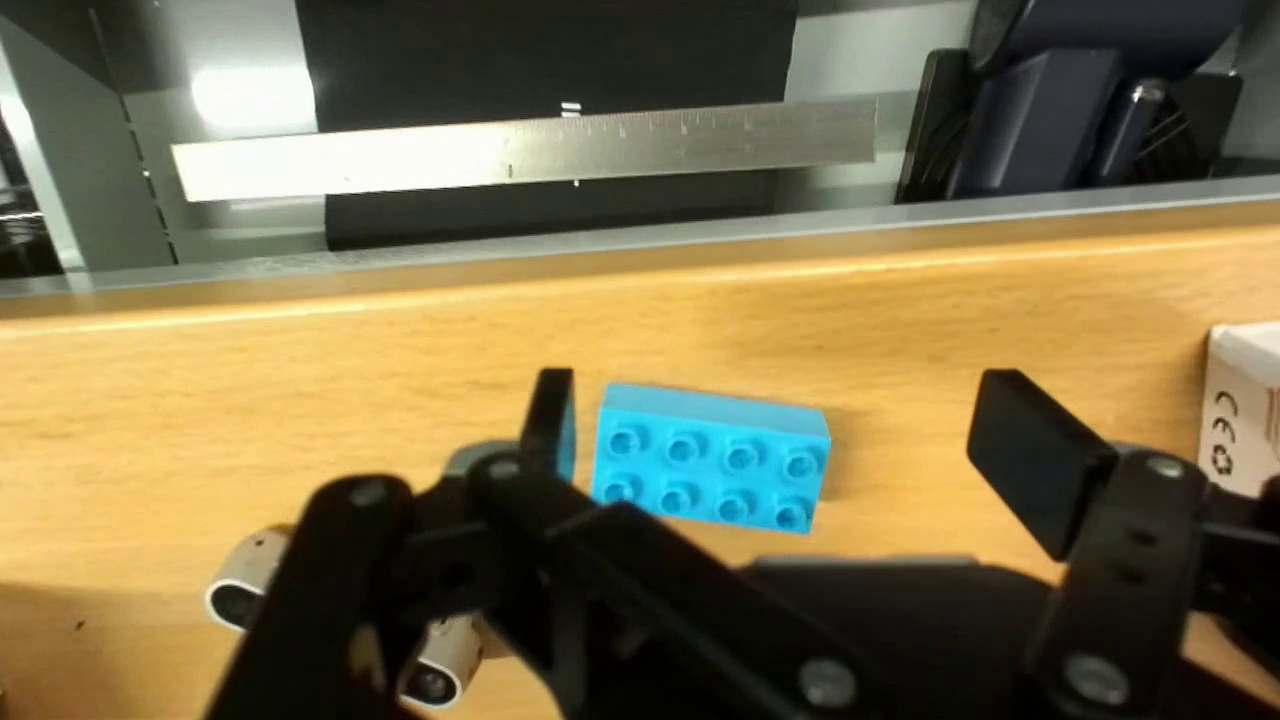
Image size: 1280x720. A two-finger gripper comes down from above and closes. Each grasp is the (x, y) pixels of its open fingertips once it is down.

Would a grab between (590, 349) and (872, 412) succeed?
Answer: No

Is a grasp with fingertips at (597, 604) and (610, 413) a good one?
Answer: No

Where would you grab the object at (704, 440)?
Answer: [[692, 528], [721, 366]]

